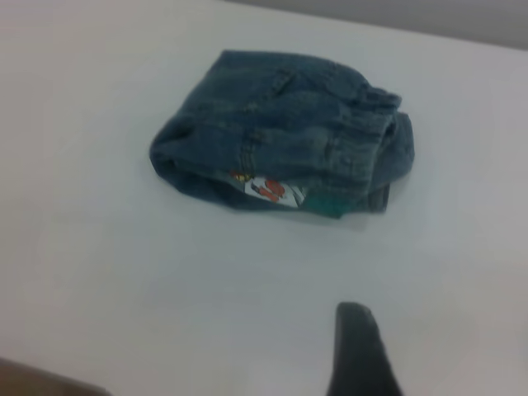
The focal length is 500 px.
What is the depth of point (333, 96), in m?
0.54
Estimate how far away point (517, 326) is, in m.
0.46
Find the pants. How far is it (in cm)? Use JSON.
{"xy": [280, 132], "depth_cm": 48.7}
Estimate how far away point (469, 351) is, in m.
0.44
